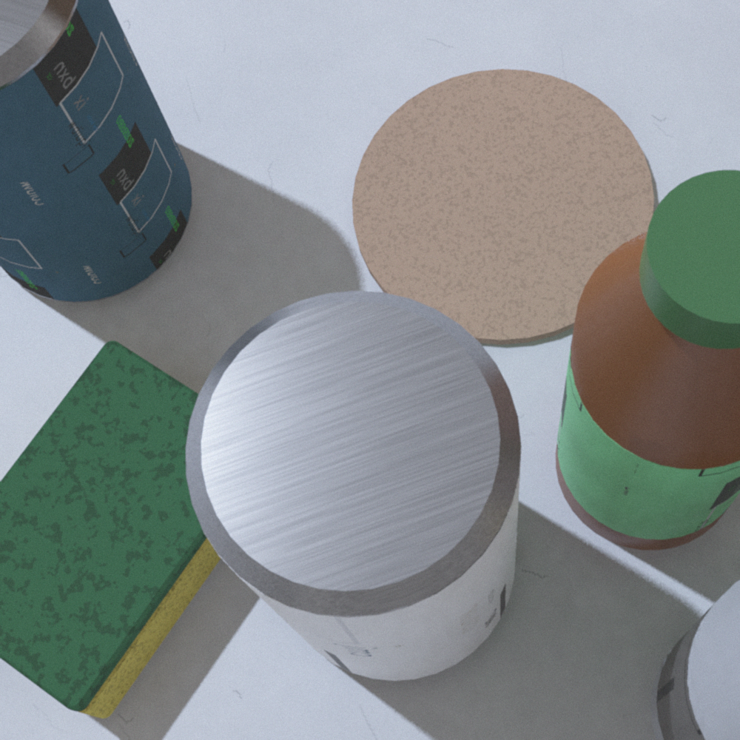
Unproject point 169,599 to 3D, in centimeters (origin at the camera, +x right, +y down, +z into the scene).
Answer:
(-5.4, 6.1, 34.8)

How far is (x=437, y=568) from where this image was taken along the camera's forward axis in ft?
0.794

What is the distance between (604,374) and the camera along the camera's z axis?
0.872 feet

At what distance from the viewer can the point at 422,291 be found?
1.271ft

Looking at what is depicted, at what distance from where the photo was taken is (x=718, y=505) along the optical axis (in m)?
0.323

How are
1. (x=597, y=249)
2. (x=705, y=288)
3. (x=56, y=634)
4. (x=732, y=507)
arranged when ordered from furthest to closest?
(x=597, y=249), (x=732, y=507), (x=56, y=634), (x=705, y=288)

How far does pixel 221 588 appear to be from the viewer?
0.368m

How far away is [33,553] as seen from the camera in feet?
1.133

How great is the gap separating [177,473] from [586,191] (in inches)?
5.88

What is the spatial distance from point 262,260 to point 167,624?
0.374ft

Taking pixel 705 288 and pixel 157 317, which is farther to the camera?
pixel 157 317

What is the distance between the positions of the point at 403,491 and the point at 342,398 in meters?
0.022

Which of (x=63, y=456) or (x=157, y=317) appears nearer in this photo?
(x=63, y=456)

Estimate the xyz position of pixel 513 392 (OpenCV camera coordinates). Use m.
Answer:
(0.042, 0.007, 0.379)

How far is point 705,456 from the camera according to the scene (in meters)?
0.269

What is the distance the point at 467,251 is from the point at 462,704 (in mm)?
132

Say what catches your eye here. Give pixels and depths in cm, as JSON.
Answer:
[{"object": "sponge", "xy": [101, 534], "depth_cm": 34.5}, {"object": "can", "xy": [363, 479], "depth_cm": 24.8}]

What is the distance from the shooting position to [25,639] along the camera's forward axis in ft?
1.109
